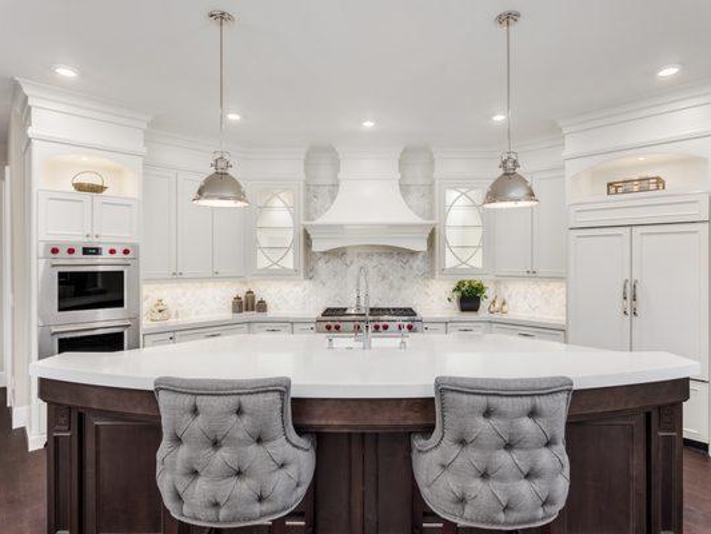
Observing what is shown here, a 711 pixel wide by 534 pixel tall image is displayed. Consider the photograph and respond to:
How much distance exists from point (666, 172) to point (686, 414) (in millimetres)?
2125

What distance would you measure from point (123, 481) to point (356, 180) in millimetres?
3698

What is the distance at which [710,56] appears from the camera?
281 cm

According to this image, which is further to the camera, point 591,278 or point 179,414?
point 591,278

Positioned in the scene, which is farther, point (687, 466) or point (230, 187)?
point (687, 466)

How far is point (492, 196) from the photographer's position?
2.51 m

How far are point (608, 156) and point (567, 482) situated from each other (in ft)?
10.5

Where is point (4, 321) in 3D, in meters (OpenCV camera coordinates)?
(-4.06, 0.63, 4.97)

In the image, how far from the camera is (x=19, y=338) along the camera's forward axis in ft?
12.4

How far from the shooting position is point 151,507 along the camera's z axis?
201cm

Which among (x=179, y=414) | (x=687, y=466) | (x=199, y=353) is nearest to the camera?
(x=179, y=414)

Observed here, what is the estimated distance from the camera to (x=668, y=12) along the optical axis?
2.33 metres

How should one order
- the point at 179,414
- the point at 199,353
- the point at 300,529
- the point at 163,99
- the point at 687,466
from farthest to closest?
the point at 163,99 → the point at 687,466 → the point at 199,353 → the point at 300,529 → the point at 179,414

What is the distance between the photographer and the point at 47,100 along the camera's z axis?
340cm

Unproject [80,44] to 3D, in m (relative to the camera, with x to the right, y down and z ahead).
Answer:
(-1.76, -1.42, 2.74)

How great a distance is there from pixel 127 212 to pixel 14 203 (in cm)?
102

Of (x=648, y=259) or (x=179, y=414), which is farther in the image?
(x=648, y=259)

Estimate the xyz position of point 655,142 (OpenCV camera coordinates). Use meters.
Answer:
(2.49, -1.03, 3.45)

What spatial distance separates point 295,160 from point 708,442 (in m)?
4.67

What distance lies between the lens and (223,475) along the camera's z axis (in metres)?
1.51

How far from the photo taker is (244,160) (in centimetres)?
502

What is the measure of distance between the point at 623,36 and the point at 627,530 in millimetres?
2750

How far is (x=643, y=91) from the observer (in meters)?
3.33
